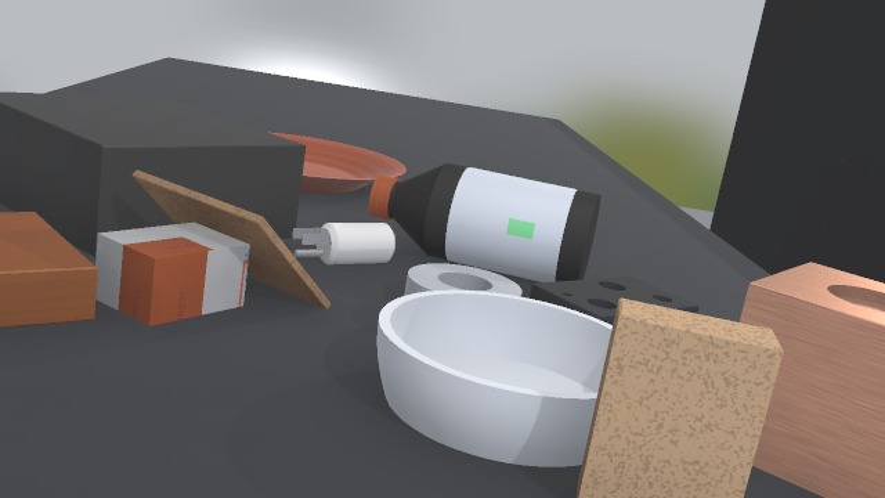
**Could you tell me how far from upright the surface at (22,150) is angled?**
Around 0 degrees.

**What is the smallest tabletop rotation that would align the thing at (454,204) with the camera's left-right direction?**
Around 15 degrees.

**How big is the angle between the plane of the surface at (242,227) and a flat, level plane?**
Around 43 degrees.

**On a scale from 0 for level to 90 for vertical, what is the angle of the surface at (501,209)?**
Around 62 degrees.

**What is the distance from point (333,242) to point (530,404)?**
Around 249 mm.

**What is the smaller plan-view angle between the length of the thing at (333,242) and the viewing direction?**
Around 52 degrees.

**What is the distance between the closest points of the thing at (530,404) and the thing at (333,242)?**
Around 131 mm.

